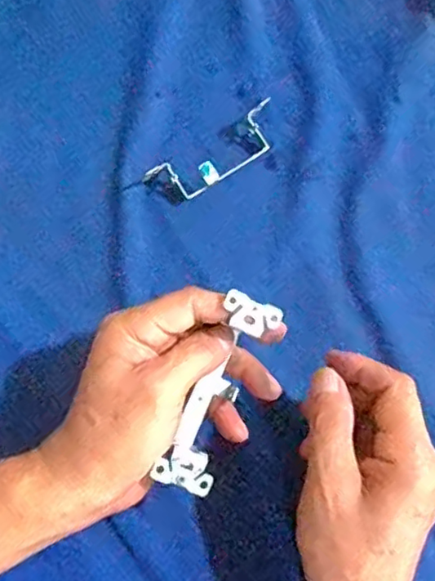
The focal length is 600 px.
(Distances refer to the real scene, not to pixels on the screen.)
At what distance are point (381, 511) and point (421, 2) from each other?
1.303 feet

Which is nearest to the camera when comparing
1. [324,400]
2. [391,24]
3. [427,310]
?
[324,400]

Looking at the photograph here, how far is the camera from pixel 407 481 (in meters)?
0.285

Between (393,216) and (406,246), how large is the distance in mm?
23

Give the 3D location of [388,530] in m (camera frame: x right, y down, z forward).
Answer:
(0.080, 0.113, 0.285)

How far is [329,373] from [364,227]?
137 mm

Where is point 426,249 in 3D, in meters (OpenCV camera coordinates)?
(0.147, -0.029, 0.416)

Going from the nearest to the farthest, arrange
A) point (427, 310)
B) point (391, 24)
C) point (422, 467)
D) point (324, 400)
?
point (422, 467)
point (324, 400)
point (427, 310)
point (391, 24)

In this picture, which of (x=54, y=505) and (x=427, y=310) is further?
(x=427, y=310)

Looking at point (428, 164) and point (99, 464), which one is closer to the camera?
point (99, 464)

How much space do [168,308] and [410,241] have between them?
193mm

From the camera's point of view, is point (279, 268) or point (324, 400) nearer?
point (324, 400)

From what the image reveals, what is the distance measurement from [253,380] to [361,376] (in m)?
0.060

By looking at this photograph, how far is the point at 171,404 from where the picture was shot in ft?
0.992

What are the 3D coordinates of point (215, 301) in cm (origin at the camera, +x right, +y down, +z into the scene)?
(-0.1, 0.6, 32.6)

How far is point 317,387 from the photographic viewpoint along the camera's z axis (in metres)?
0.325

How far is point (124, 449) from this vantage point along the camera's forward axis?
0.979 feet

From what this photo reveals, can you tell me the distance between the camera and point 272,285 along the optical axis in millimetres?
425

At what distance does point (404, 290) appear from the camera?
0.408 m

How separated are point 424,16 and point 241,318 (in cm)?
31.6

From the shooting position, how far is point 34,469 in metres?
0.309

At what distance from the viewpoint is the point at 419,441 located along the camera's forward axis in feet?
0.955

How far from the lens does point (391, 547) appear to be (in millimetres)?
285
